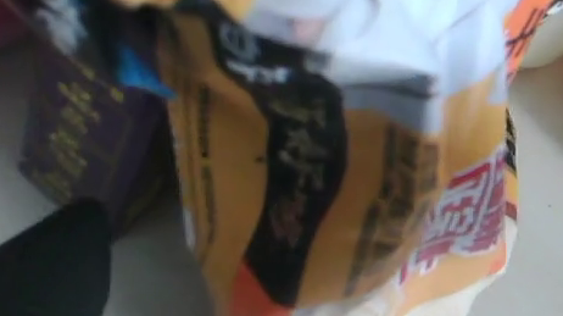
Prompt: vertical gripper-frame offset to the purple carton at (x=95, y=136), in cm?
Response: up by 1.5

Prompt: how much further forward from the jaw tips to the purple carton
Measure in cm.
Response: 1.8

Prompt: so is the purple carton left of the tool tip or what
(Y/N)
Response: Y.

